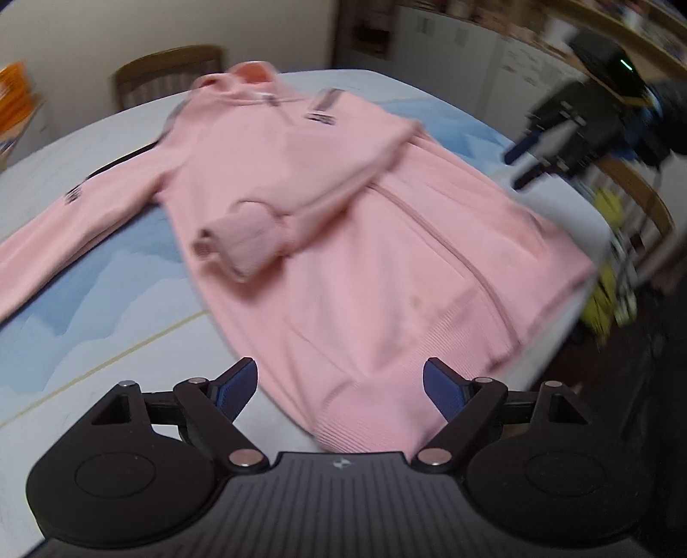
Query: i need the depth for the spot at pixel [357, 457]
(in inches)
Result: 2.4
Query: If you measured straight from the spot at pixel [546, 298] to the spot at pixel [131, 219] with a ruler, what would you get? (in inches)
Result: 17.5
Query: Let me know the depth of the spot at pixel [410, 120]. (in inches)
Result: 16.2
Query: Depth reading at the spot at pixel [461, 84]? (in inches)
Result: 80.3
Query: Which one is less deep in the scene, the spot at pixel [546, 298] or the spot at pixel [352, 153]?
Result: spot at pixel [546, 298]
